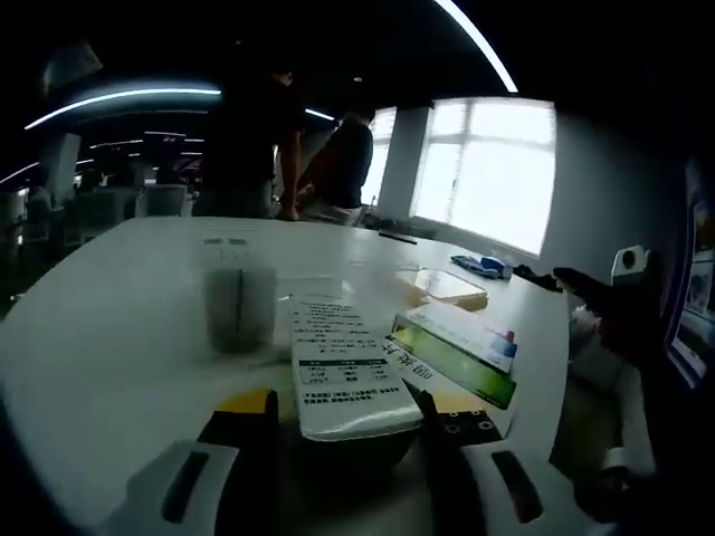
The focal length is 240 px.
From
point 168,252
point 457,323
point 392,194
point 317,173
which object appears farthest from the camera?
point 392,194

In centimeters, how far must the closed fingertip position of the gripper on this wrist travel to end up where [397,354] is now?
6.2

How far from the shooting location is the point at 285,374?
0.166 metres

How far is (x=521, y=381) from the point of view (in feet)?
0.657

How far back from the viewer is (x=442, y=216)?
2623mm

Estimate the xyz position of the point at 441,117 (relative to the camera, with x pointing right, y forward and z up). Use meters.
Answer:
(1.153, 2.420, 2.175)

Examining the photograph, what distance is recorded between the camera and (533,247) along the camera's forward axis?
70.53 inches

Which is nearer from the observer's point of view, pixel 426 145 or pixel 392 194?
pixel 426 145

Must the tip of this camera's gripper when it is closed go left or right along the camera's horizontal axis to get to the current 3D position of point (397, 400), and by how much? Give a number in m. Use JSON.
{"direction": "right", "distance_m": 0.020}

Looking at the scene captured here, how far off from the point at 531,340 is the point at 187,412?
1.485 ft

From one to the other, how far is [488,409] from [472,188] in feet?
8.929

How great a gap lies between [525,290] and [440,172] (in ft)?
7.746

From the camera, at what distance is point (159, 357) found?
13.6 cm

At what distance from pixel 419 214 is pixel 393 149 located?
114.0 centimetres

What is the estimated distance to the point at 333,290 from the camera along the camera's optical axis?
0.358 metres

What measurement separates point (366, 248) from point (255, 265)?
1.998ft

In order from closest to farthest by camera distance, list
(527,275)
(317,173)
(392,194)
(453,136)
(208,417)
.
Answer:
(208,417), (527,275), (317,173), (453,136), (392,194)

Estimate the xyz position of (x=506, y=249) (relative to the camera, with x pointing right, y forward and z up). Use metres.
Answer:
(1.537, 2.024, 0.330)

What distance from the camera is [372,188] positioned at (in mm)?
3498

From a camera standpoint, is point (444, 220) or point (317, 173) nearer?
point (317, 173)

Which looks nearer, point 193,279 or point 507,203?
point 193,279

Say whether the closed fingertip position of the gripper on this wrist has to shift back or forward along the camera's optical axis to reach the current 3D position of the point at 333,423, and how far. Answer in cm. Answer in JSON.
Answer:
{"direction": "back", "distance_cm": 4.8}

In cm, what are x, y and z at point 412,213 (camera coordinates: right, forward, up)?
(76.4, 296.3, 89.8)

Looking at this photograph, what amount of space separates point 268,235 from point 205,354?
579 millimetres

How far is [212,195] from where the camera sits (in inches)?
37.74

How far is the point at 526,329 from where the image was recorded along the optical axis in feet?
1.151

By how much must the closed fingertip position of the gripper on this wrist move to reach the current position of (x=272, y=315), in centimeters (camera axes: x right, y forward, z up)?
(-6.9, 7.0, 2.2)
